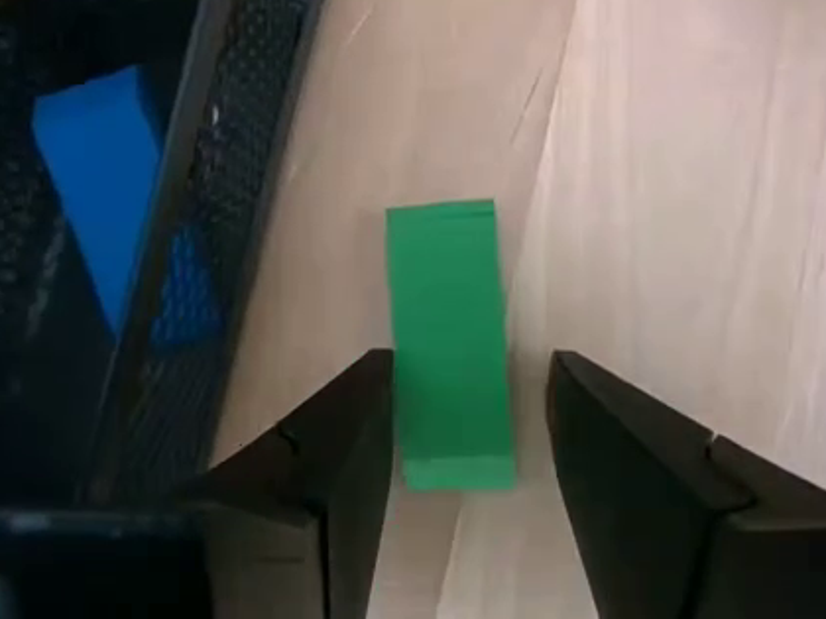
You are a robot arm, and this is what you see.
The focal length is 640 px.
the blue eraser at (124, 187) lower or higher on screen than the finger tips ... higher
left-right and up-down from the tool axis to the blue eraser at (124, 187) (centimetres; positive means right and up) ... [-6.1, 3.0]
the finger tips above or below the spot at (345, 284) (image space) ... below
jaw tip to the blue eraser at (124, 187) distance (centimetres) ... 7.1
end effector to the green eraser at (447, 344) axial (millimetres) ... 5
